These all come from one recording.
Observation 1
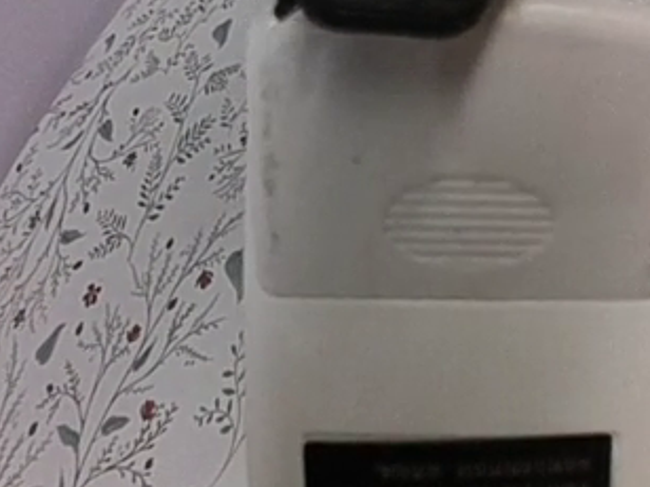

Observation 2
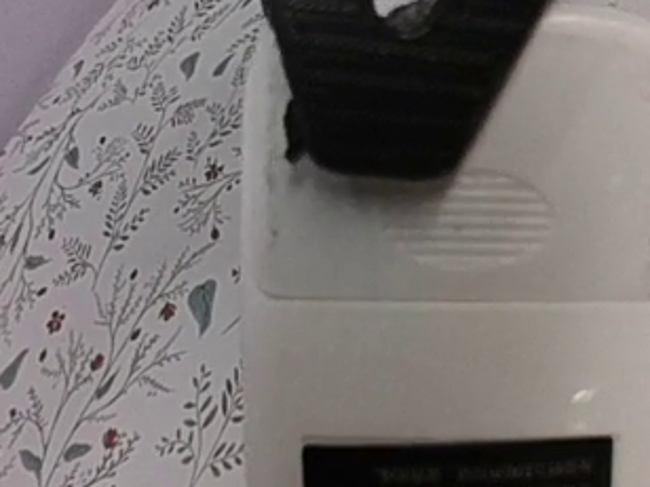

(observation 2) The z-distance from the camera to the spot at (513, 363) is 7.7cm.
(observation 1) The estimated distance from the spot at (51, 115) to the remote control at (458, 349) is 62.2cm.
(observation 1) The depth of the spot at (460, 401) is 7.8cm.
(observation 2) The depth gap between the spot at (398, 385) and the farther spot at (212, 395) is 27.4cm.
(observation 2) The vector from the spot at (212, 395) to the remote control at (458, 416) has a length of 29.0cm.
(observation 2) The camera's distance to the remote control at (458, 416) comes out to 7.8cm.
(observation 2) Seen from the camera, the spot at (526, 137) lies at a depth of 7.6cm.
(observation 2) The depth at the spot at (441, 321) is 7.8cm.
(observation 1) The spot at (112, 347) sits 41.2cm from the camera.
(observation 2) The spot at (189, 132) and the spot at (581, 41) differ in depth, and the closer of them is the spot at (581, 41).
